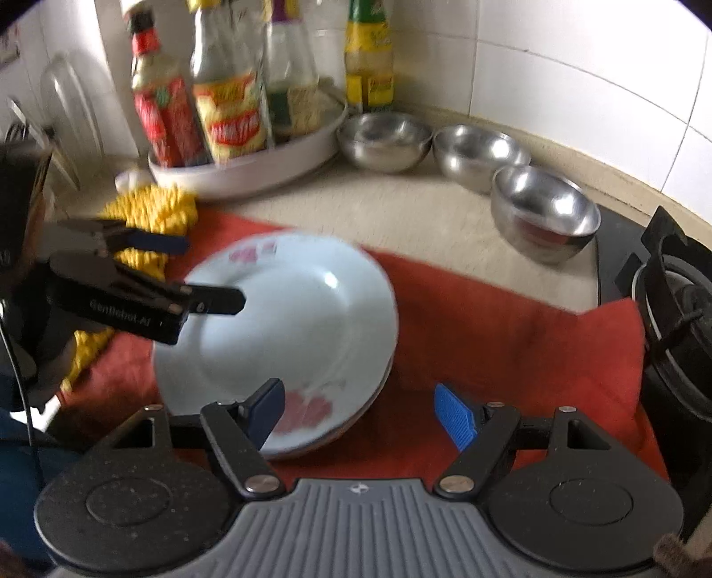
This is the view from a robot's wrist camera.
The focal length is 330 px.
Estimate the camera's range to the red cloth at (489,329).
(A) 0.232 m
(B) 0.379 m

A

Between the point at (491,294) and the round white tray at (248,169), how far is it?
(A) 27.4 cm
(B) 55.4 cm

A

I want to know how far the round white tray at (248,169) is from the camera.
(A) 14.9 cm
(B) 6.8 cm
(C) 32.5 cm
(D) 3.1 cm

C

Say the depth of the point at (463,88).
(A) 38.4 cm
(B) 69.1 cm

A

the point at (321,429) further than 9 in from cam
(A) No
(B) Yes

A

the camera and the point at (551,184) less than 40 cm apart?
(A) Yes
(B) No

A

